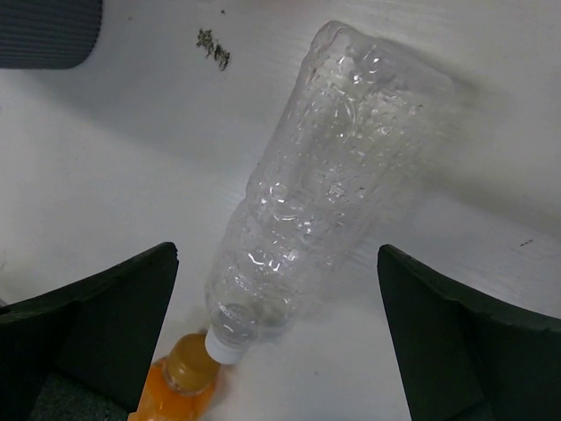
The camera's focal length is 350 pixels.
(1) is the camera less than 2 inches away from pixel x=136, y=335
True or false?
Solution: false
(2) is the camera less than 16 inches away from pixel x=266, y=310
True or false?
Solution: true
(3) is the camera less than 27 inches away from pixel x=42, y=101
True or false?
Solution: true
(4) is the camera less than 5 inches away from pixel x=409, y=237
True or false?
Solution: false
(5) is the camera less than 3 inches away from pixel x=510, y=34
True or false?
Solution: false
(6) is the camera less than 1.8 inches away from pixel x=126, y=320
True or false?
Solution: false
